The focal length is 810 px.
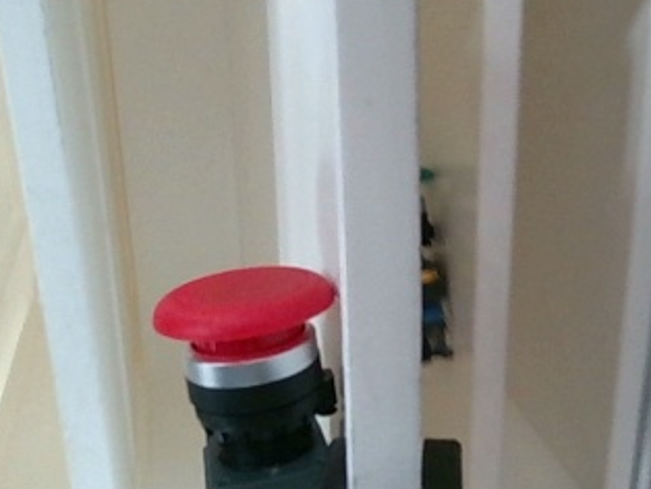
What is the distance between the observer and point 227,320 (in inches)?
7.09

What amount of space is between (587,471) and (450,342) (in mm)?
93

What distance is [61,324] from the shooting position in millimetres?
248

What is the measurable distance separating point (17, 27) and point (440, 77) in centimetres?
13.8

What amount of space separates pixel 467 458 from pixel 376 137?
21.2cm

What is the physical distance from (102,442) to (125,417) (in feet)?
0.047

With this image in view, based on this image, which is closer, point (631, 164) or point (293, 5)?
point (293, 5)

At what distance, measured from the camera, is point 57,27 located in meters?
0.226

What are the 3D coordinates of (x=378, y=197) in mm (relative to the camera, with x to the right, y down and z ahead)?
(8, -7, 121)

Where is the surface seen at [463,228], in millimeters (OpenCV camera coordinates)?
(49, -6, 283)

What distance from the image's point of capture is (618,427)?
31.9cm

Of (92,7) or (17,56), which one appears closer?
(17,56)

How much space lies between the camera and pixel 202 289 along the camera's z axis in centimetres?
19.5

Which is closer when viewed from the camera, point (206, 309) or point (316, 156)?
point (206, 309)

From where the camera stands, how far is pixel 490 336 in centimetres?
27.6

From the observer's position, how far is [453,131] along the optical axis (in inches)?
11.20

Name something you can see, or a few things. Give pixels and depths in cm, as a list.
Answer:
- button (245, 328): 17.9 cm

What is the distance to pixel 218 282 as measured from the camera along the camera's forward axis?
7.81 inches
